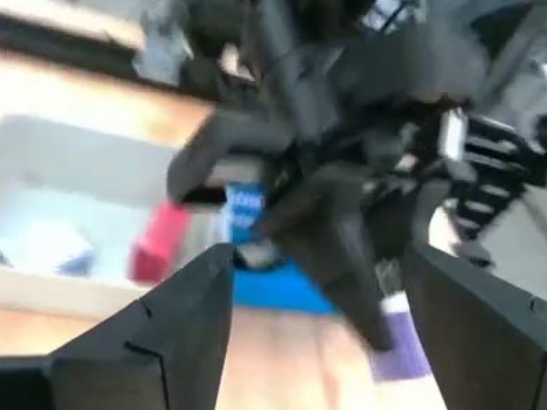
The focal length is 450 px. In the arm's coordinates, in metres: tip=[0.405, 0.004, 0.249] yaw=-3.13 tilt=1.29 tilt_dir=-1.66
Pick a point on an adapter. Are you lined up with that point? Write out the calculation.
Adapter: pixel (398, 348)
Where the gripper would land, going straight down: below the picture
Offset right in the picture: about 0.069 m
Offset up in the picture: about 0.031 m
Picture right, in the arm's axes = (cos(yaw), sin(yaw)) = (cos(-3.13), sin(-3.13)) = (-1.000, -0.012)
Picture up, in the arm's axes = (-sin(yaw), cos(yaw)) = (0.012, -1.000)
Move = offset right * picture right + offset up * picture up = 0.069 * (-1.000, -0.012) + 0.031 * (0.012, -1.000) = (-0.069, -0.032) m
Goal = tip + move = (0.405, 0.004) + (-0.069, -0.032) = (0.336, -0.028) m
Length of the move = sqrt((-0.069)^2 + (-0.032)^2) = 0.076 m
Lined up (within 0.02 m)? 0.076 >= 0.02, so no
